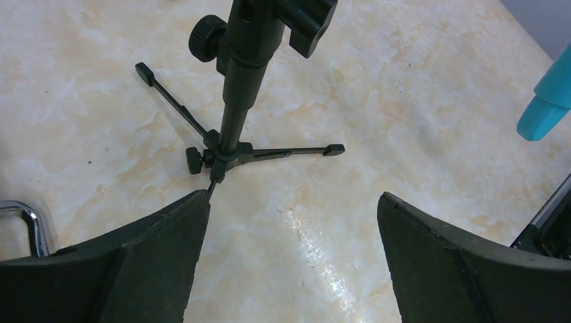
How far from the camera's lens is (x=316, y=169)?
0.970ft

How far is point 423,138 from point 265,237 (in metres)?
0.231

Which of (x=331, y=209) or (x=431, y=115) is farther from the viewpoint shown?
(x=431, y=115)

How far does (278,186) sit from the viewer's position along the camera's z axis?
27.7cm

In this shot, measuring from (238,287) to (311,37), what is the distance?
0.205m

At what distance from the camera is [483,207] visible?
1.126ft

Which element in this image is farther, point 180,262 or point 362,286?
point 362,286

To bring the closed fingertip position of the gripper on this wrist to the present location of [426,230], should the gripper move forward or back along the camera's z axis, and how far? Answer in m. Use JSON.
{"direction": "back", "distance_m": 0.055}

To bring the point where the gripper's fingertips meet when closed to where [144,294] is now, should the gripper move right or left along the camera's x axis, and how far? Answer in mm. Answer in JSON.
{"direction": "left", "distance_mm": 44}

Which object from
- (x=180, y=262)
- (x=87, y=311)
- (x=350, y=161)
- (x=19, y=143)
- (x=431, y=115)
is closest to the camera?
(x=87, y=311)

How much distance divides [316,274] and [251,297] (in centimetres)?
6.1

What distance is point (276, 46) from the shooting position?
120 mm

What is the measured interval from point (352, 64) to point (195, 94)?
7.74 inches

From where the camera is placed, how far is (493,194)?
356 mm

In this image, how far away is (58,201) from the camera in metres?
0.220

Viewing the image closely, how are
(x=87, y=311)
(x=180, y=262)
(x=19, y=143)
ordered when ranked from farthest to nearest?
(x=19, y=143)
(x=180, y=262)
(x=87, y=311)

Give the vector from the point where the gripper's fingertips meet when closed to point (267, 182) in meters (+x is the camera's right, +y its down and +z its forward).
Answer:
(-0.021, 0.001, 0.126)

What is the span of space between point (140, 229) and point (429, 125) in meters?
0.360

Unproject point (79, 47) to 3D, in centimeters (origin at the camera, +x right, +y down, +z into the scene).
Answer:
(-19.7, -10.7, 26.8)

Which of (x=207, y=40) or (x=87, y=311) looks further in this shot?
(x=207, y=40)

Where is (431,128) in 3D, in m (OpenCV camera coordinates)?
(0.178, -0.041, 0.365)

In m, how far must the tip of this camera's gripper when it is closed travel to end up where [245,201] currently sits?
0.122

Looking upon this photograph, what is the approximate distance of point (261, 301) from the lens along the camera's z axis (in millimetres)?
237

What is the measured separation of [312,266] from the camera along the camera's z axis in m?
0.259

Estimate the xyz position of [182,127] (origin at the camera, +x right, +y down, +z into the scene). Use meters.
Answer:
(-0.101, -0.032, 0.270)

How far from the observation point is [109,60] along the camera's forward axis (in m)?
0.273

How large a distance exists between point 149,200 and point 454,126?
369 mm
